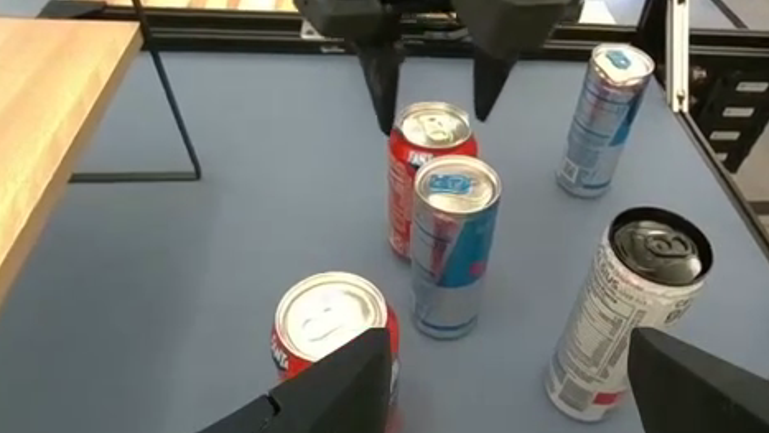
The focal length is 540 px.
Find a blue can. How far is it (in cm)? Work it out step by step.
Location: (458, 181)
Opposite edges: (410, 244), (489, 249)
Size in the image = √((489 - 410)² + (249 - 244)²) = 79 px
True size ≈ 5.1 cm
Distance from the camera = focal length · true size / size in the image = 540 · 5.1 / 79 = 34.9 cm
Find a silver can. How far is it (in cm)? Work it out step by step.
Location: (618, 73)
Opposite edges: (578, 196), (628, 44)
Size in the image = √((628 - 578)² + (196 - 44)²) = 160 px
True size ≈ 14.3 cm
Distance from the camera = focal length · true size / size in the image = 540 · 14.3 / 160 = 48.3 cm
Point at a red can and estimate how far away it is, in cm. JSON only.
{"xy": [432, 132], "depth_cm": 37.0}
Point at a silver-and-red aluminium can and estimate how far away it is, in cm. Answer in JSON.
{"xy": [651, 264], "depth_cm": 26.3}
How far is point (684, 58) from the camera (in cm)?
65.7
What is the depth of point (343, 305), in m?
0.26
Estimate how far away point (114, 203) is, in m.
0.46
